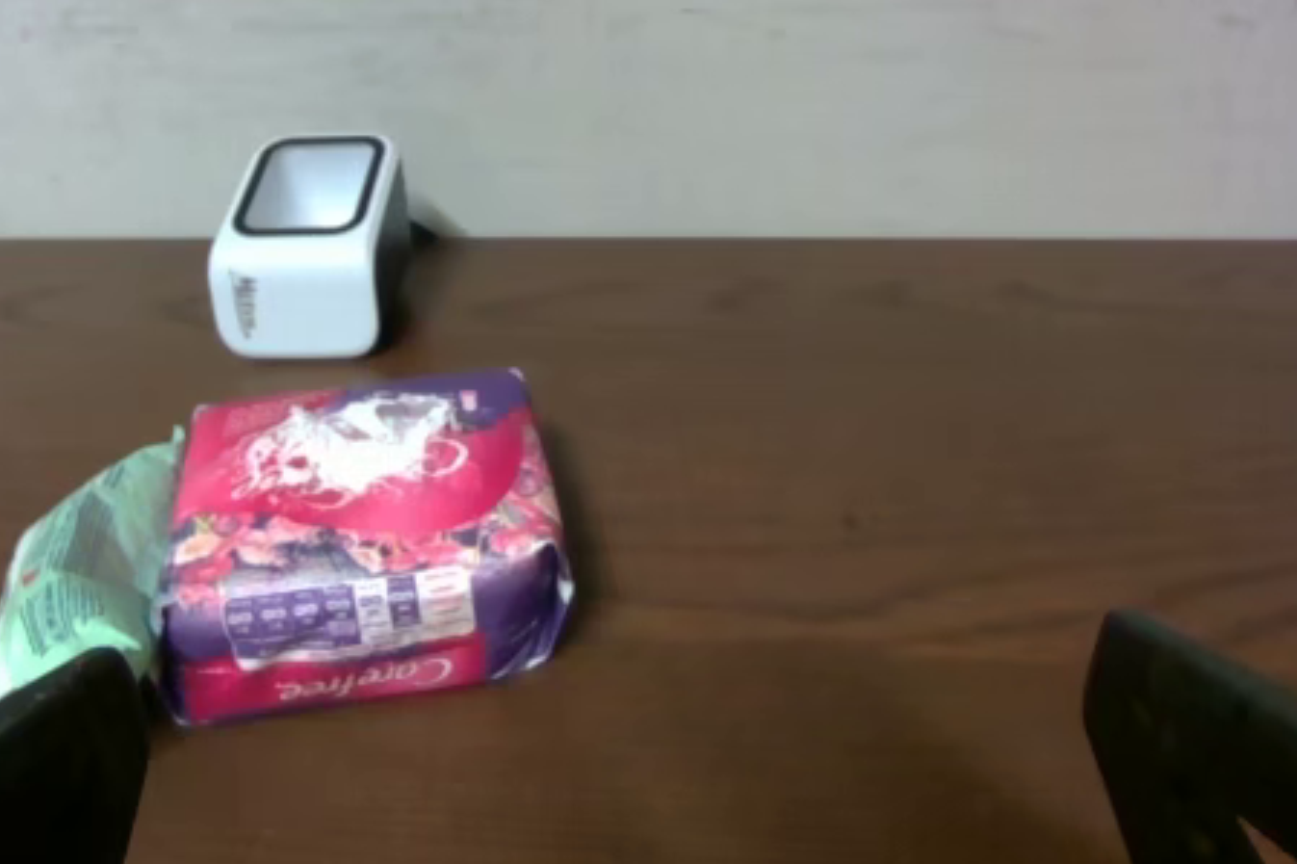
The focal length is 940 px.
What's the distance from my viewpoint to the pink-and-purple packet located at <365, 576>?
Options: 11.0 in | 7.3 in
11.0 in
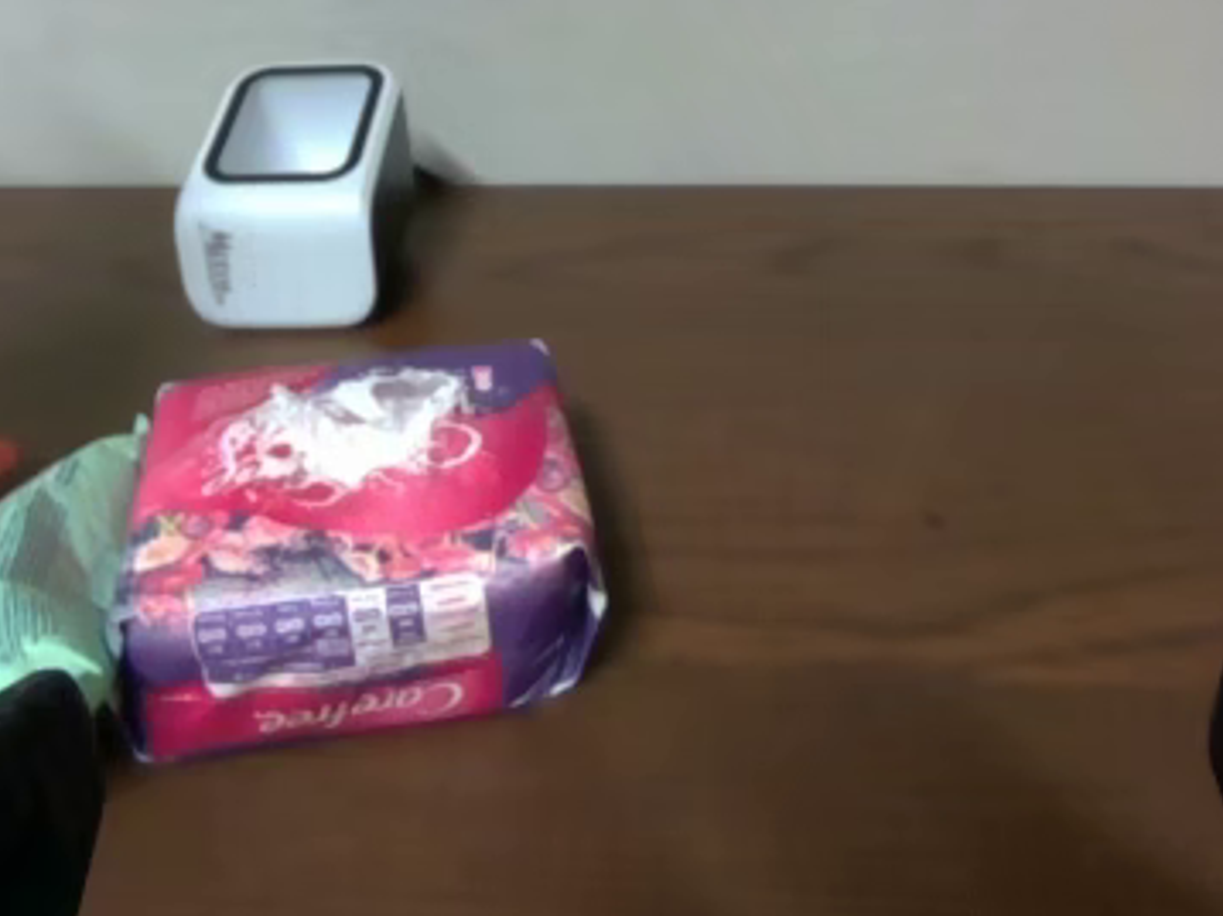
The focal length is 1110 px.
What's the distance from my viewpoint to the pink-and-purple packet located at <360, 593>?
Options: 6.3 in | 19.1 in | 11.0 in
11.0 in
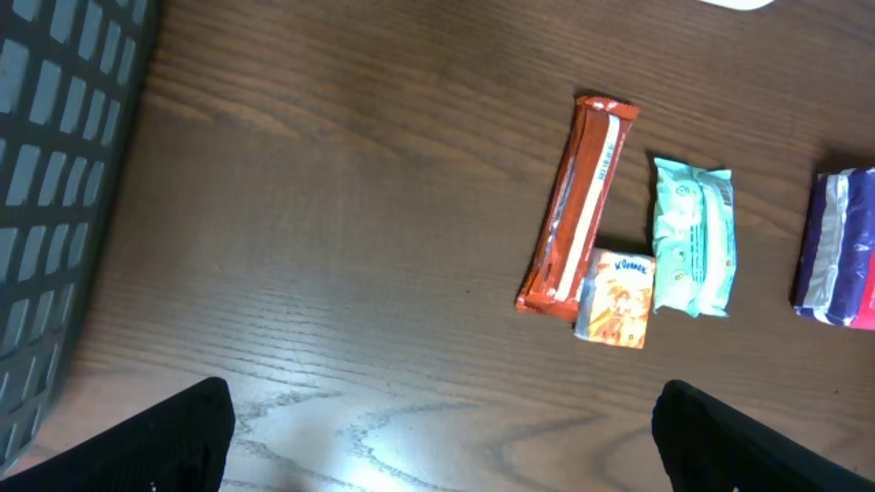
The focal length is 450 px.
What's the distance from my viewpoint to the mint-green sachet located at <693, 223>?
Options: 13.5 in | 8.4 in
13.5 in
